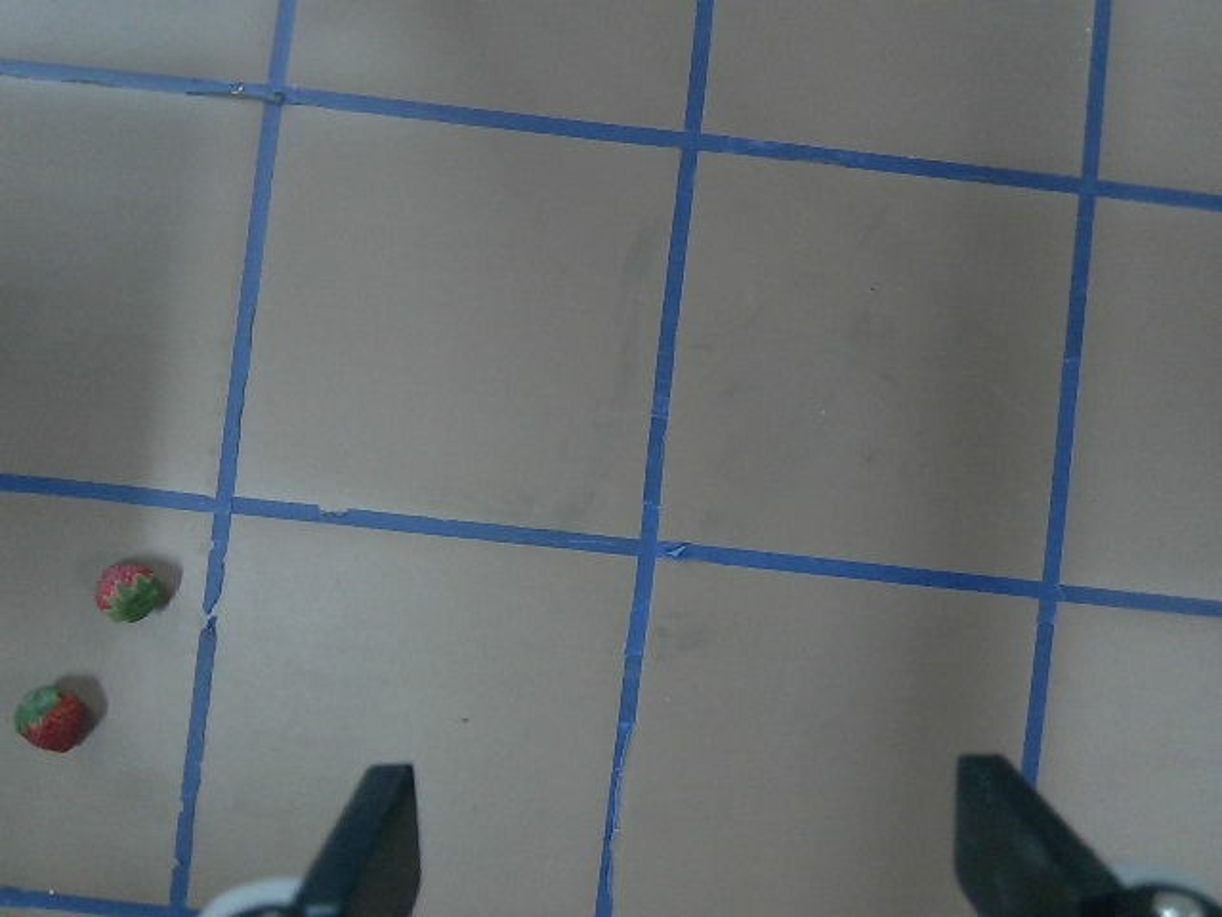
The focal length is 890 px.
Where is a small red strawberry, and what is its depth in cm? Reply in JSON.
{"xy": [52, 717], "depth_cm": 47.6}
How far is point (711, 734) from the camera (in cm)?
51.1
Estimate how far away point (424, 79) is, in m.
0.506
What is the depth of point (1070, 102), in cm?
51.4
